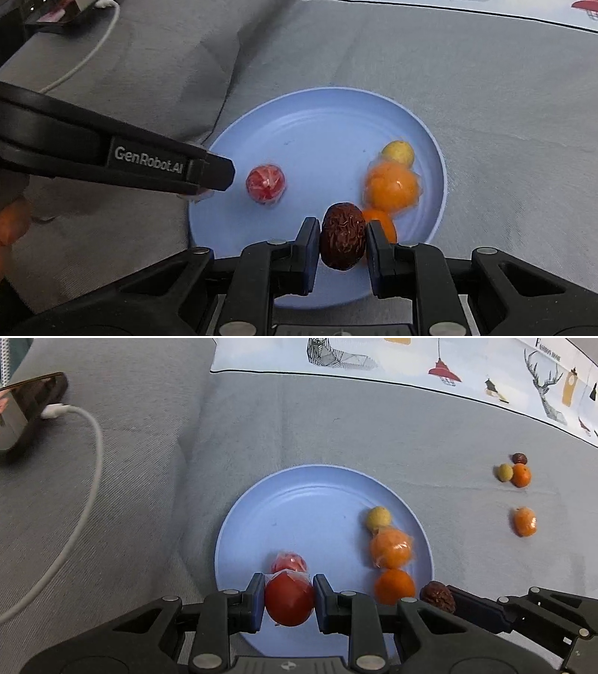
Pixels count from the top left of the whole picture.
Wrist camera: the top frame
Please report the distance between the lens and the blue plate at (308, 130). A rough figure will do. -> 32cm, roughly.
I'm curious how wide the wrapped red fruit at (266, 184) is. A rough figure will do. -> Best guess: 3cm.
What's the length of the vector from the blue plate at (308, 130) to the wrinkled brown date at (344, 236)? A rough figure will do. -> Roughly 20cm in a straight line.
